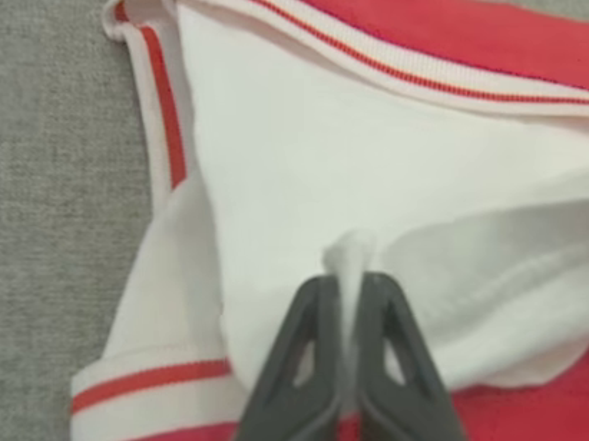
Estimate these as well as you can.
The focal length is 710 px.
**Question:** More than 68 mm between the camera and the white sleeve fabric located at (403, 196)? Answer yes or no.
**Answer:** Yes.

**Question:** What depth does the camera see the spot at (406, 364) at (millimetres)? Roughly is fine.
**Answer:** 88 mm.

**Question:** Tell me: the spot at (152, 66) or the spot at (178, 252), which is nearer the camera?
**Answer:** The spot at (178, 252).

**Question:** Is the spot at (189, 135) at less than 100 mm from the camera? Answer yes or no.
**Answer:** No.

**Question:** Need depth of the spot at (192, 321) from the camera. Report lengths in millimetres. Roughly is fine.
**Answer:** 131 mm.

